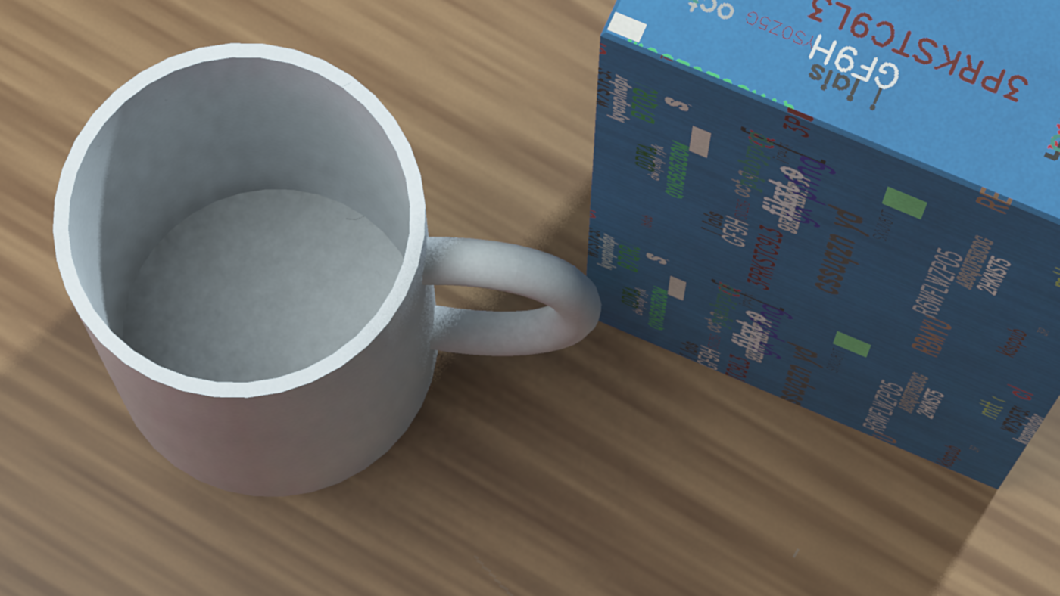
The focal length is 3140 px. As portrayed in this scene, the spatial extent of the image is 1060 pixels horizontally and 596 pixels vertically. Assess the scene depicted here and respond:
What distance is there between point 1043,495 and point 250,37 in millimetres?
213

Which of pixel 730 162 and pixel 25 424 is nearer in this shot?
pixel 730 162

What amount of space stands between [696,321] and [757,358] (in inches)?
0.69

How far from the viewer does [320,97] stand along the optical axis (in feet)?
2.16

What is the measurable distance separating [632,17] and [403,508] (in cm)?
19.4

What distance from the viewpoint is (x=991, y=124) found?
0.54 m

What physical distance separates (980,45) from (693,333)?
6.48 inches

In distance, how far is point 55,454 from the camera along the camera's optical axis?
714mm

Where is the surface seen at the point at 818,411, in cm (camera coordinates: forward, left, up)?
(71.4, -6.6, -2.6)

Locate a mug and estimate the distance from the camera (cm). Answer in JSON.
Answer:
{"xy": [277, 269], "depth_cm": 72.2}

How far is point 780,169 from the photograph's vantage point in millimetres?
574

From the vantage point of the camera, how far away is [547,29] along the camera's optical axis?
2.437ft

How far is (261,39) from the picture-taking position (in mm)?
742

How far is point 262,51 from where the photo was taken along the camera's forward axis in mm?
644

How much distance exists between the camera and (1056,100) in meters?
0.55

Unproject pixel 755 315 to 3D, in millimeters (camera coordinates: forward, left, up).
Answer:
(665, -48, -4)

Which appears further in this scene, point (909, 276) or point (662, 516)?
point (662, 516)

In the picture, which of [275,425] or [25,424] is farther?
[25,424]
